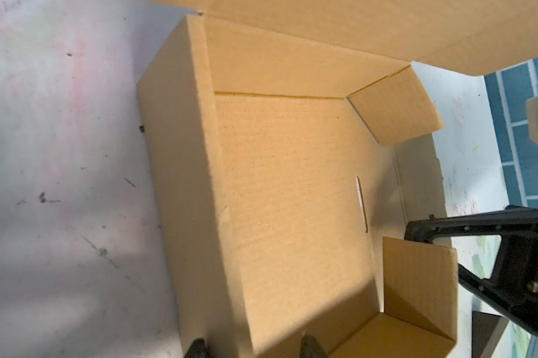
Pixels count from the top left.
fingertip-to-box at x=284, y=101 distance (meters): 0.12
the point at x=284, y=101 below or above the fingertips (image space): above
